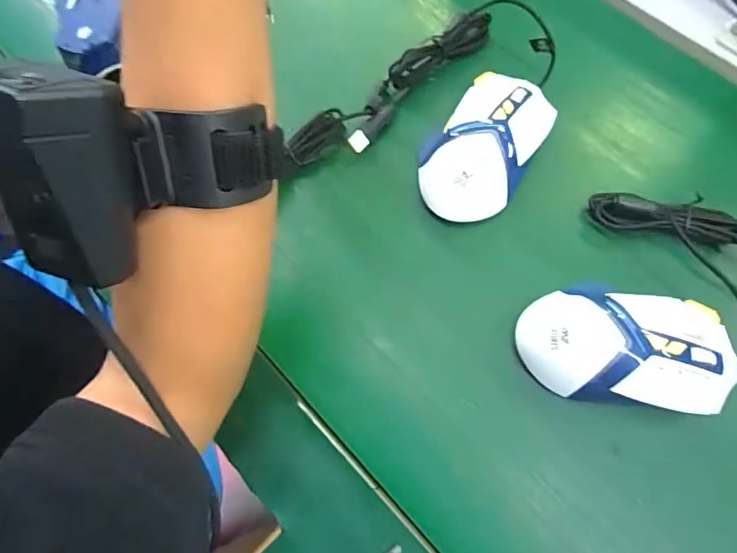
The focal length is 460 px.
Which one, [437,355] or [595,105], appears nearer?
[437,355]

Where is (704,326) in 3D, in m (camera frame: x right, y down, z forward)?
(0.193, 0.029, 0.251)

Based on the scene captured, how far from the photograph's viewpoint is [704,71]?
35.2 centimetres

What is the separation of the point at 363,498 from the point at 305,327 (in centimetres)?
11.5

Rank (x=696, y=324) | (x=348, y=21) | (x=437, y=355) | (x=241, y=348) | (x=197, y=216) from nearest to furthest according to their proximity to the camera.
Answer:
(x=197, y=216) < (x=241, y=348) < (x=696, y=324) < (x=437, y=355) < (x=348, y=21)

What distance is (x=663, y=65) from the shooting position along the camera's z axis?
1.158 feet

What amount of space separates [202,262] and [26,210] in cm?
6.1

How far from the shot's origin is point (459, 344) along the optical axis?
314mm

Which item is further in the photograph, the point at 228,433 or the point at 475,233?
the point at 475,233

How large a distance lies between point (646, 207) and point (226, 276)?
264 mm

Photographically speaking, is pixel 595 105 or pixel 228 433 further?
pixel 595 105

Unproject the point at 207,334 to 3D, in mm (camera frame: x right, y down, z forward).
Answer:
(-70, 25, 207)

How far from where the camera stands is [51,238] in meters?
0.157

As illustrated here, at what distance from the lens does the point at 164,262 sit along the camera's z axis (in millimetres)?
193

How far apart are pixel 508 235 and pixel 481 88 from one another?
106 mm

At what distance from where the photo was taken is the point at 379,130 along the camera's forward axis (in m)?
0.347

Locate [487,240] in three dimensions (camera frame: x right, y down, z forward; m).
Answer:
(0.083, -0.025, 0.314)

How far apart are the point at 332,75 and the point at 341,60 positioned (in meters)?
0.017

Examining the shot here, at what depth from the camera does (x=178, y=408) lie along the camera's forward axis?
0.208 metres

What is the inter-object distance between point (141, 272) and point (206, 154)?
0.058 metres

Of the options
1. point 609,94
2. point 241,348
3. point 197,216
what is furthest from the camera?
point 609,94

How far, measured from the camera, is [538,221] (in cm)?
31.9

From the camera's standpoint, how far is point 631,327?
0.801ft
